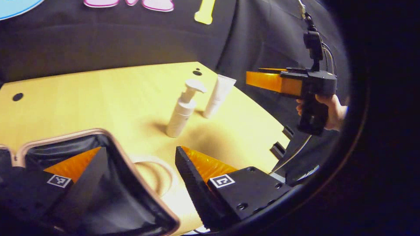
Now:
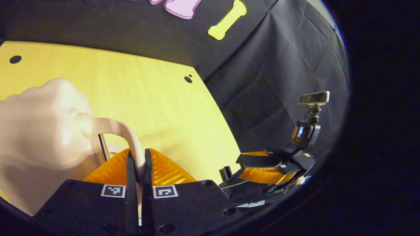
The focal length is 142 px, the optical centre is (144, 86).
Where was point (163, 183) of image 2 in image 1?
on the gripper
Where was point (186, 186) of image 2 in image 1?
on the gripper
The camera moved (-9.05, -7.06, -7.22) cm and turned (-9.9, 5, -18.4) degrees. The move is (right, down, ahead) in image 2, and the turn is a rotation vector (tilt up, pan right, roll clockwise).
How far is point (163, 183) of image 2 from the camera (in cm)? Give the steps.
In image 1: it moves with the camera, so can't triangulate
Depth ≈ 7.5 cm
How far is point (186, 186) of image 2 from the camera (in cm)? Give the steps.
In image 1: it moves with the camera, so can't triangulate
Depth ≈ 6.3 cm
